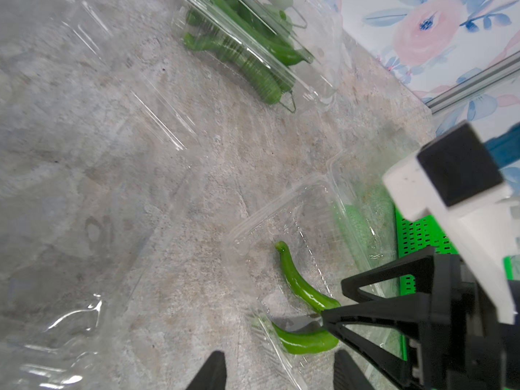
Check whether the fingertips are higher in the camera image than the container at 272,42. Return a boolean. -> false
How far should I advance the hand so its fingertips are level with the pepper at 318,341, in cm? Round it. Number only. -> 9
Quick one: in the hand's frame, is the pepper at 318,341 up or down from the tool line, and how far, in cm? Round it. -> down: 11
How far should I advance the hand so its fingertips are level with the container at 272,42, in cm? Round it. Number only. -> 23
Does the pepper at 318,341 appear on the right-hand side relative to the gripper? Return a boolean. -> true
